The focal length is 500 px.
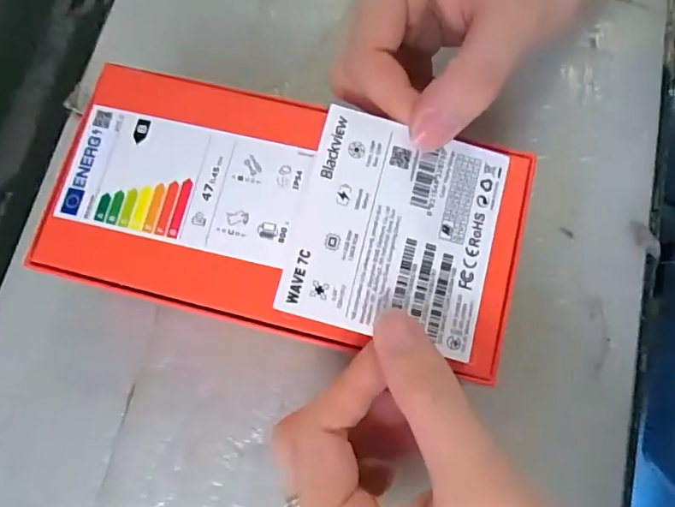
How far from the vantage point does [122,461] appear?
9.11 inches

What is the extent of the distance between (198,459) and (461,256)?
0.493 ft

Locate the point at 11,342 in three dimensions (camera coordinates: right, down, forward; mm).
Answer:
(-156, 42, 241)

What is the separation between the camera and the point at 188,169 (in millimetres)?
198

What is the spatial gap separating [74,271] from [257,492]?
0.405 ft

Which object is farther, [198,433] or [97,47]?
[97,47]

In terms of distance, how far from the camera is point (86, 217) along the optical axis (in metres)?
0.195

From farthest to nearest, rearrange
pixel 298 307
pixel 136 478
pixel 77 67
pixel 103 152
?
pixel 77 67 > pixel 136 478 > pixel 103 152 > pixel 298 307

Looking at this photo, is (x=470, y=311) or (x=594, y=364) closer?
(x=470, y=311)

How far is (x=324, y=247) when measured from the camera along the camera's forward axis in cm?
17.6

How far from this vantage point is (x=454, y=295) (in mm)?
180

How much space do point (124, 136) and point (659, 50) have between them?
0.883ft

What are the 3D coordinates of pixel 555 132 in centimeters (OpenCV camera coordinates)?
(11.2, -6.2, 25.8)

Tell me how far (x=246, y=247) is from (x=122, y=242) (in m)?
0.048

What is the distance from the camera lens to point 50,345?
0.241 metres

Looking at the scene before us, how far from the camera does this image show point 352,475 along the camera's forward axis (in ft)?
0.509

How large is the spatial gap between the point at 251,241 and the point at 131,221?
1.86 inches

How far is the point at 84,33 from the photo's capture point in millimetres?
284

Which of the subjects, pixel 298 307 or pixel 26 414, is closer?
pixel 298 307

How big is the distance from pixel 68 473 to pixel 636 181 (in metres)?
0.305

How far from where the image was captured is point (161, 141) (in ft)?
0.661

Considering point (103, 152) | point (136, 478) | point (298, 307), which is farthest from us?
point (136, 478)

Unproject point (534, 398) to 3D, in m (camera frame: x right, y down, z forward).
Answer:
(0.090, 0.066, 0.230)
